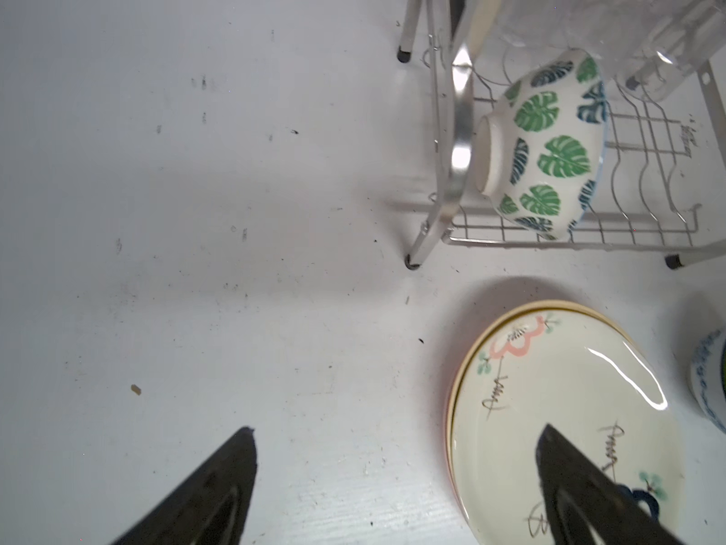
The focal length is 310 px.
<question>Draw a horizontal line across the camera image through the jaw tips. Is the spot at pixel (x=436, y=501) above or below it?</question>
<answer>below</answer>
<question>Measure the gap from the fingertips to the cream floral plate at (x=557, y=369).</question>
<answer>9.2 in</answer>
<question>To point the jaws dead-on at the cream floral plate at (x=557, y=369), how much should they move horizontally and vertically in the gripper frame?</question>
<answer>right 5.9 in; down 4.4 in</answer>
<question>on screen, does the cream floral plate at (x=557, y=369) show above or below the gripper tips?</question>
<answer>above</answer>
